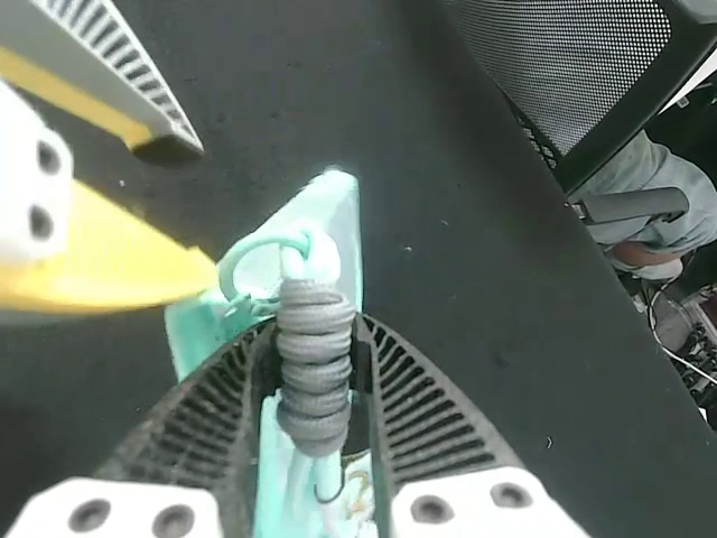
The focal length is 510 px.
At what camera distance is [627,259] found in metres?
1.299

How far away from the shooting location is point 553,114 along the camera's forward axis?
1.972 feet

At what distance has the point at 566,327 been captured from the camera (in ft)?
1.391

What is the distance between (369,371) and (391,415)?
0.019 meters

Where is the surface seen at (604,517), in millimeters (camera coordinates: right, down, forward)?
(182, 184, 369)

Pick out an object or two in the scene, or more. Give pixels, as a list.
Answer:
- mesh chair (583, 79)

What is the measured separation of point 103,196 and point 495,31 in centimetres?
50.0

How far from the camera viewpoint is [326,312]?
0.351ft

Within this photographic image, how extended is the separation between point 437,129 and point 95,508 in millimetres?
432

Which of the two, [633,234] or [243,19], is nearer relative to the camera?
[243,19]

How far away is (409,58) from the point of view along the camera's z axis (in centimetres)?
48.0

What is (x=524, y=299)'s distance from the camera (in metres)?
0.420

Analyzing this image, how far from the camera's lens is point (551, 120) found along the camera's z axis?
24.03 inches

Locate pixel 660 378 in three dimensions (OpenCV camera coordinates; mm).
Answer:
(265, 99, 439)

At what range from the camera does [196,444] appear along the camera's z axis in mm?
84

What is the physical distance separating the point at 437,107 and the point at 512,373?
0.246m

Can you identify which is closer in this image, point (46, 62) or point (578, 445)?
point (46, 62)

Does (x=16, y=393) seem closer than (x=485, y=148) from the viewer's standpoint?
Yes
